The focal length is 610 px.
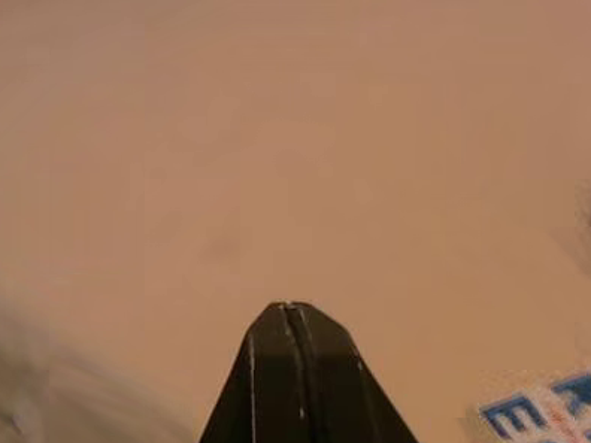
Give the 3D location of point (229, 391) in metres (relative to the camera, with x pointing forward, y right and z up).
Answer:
(0.086, -0.009, -0.024)

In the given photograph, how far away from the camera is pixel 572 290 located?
478 millimetres

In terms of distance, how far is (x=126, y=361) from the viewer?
41.4cm

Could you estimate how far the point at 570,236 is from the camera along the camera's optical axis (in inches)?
20.30

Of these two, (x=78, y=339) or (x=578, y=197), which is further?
(x=578, y=197)

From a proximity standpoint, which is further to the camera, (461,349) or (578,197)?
(578,197)

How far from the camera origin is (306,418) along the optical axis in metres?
0.08

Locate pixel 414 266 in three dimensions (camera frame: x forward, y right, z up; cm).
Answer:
(48.2, 9.1, -3.5)

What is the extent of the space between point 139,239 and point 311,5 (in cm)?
42.6

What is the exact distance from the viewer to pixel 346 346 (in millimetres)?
90

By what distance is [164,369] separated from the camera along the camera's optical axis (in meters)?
0.41

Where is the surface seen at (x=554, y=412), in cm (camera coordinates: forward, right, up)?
(40.0, 16.4, -12.2)

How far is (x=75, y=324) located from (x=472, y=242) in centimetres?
31.4

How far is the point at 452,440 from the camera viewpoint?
0.39 meters

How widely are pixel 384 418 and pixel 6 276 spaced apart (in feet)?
1.47

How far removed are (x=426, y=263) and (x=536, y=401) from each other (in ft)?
0.42

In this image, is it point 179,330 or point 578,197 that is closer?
point 179,330

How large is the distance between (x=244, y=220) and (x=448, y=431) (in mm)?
223

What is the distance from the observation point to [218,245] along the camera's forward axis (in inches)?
19.05

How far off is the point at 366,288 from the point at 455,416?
0.11 metres

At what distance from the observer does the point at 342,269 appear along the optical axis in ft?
1.56
